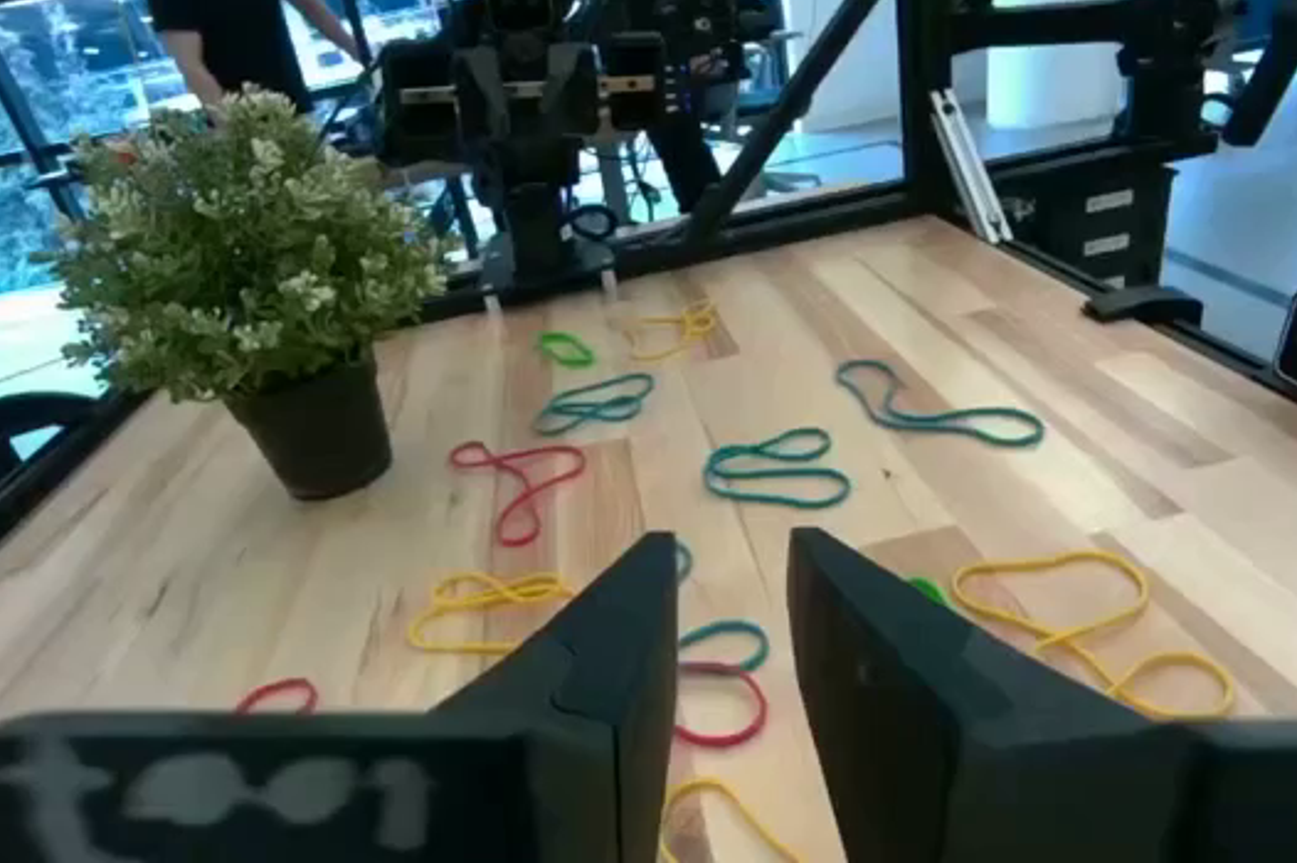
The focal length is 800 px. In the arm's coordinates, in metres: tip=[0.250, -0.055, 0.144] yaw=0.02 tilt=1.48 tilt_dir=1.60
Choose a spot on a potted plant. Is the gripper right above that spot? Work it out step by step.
Potted plant: pixel (242, 267)
Where the gripper would land: below the image
Error right in the image ~ -0.215 m
Error up in the image ~ 0.285 m
Image right, in the arm's axes = (cos(yaw), sin(yaw)) = (cos(0.02), sin(0.02)) = (1.000, 0.020)
Image up, in the arm's axes = (-sin(yaw), cos(yaw)) = (-0.020, 1.000)
Move = error right * image right + error up * image up = -0.215 * (1.000, 0.020) + 0.285 * (-0.020, 1.000) = (-0.221, 0.281) m
Target = tip + move = (0.250, -0.055) + (-0.221, 0.281) = (0.029, 0.226) m
Length of the move = sqrt((-0.221)**2 + 0.281**2) = 0.357 m
Lined up (within 0.02 m)? 0.357 >= 0.02, so no
